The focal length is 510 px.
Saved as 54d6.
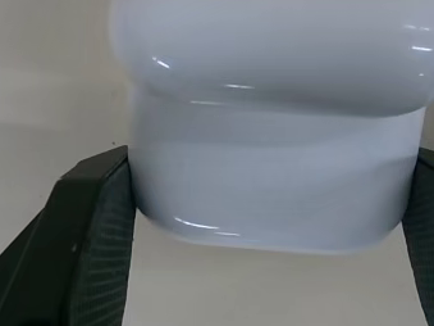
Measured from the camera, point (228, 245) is 9.3 cm away.
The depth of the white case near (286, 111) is 7.6 cm.
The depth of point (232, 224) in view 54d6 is 8.9 cm.
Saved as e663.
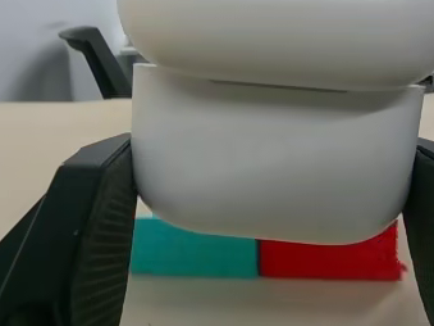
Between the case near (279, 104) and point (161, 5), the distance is 2.5 cm.
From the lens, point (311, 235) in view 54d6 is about 8.9 cm away.
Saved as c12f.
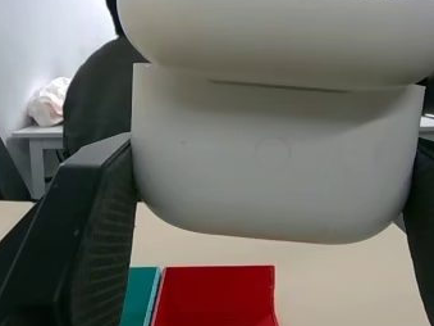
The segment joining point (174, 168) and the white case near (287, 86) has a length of 2.4 cm.
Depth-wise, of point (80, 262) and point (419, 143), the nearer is point (80, 262).
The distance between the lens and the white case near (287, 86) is 8.1 cm.
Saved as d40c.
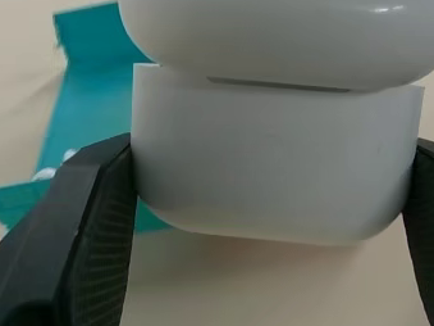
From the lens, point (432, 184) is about 8.4 cm away.
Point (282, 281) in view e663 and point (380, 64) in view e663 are 23.2 cm apart.
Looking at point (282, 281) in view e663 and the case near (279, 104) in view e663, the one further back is point (282, 281) in view e663.
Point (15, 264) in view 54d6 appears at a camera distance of 6.7 cm.
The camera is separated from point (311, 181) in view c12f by 8.5 cm.
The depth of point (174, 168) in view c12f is 8.9 cm.
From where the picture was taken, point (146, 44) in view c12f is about 7.7 cm away.
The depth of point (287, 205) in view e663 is 8.6 cm.
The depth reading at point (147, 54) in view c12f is 7.9 cm.
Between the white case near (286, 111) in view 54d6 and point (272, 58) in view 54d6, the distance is 1.1 cm.
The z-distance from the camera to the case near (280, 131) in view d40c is 8.1 cm.
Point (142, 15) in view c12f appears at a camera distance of 7.4 cm.
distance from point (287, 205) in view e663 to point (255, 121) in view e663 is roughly 1.6 cm
